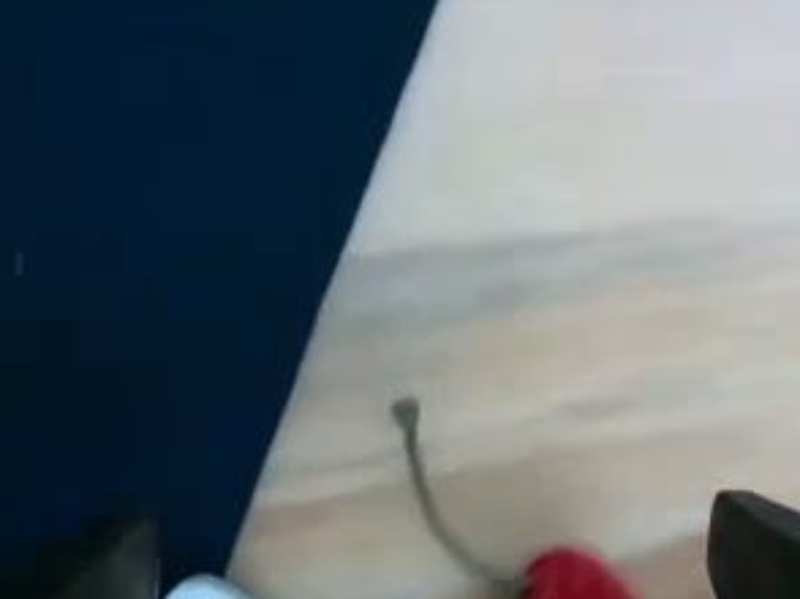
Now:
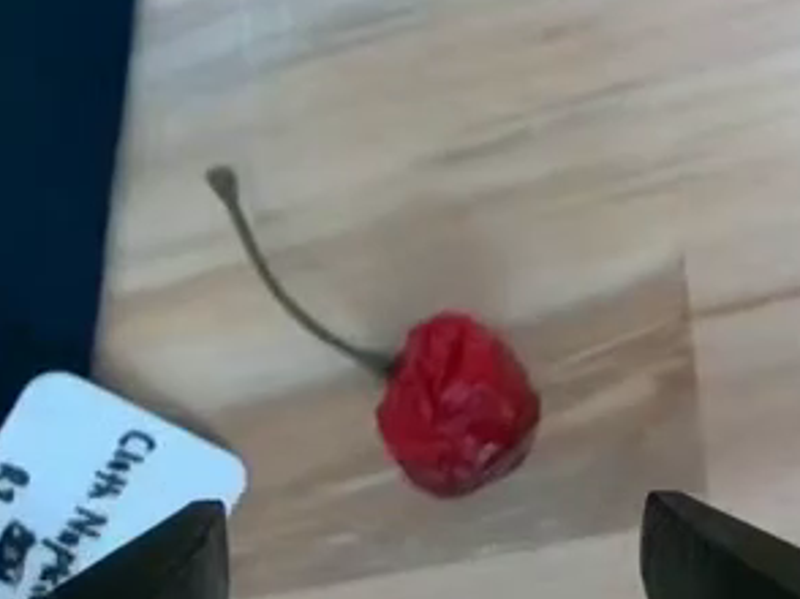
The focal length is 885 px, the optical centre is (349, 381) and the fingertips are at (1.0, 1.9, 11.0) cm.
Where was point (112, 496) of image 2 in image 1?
out of view
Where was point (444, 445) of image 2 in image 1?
out of view
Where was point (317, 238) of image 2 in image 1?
[461, 469]
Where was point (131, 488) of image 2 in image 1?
out of view
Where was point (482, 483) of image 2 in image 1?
out of view
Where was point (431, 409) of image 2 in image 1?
out of view
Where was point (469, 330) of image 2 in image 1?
[589, 561]
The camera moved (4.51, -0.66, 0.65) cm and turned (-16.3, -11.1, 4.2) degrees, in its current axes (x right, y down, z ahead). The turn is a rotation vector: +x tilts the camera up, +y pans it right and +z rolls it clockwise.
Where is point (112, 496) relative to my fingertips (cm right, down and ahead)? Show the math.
Match in image 1: out of view, so can't triangulate
Depth by eye ~ 13.0 cm
Right of the camera = (x - centre x) * depth / focal length = (112 - 349) * 13.0 / 885 = -3.5 cm
Down from the camera = (y - centre y) * depth / focal length = (496 - 381) * 13.0 / 885 = 1.7 cm
From the fingertips = (right, down, depth) - fingertips = (-3.5, 1.7, 13.0) - (1.0, 1.9, 11.0) = (-4.5, -0.2, 2.0) cm
Between the fingers? no
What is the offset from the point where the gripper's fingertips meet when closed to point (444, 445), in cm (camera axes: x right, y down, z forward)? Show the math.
Match in image 1: out of view, so can't triangulate
Depth by eye ~ 11.3 cm
Right of the camera = (x - centre x) * depth / focal length = (444 - 349) * 11.3 / 885 = 1.2 cm
Down from the camera = (y - centre y) * depth / focal length = (445 - 381) * 11.3 / 885 = 0.8 cm
From the fingertips = (right, down, depth) - fingertips = (1.2, 0.8, 11.3) - (1.0, 1.9, 11.0) = (0.2, -1.1, 0.3) cm
Between the fingers? maybe
